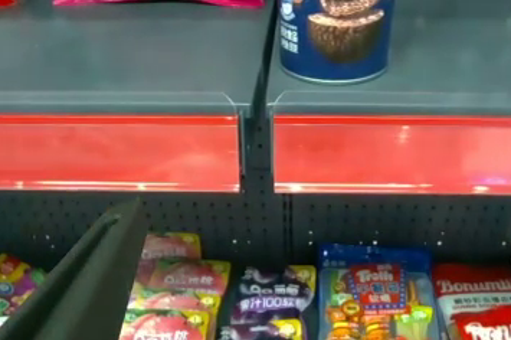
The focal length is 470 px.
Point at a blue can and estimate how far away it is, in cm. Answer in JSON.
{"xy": [336, 2], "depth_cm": 23.6}
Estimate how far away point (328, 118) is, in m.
0.237
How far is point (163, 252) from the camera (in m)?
0.714
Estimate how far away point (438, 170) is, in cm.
24.4
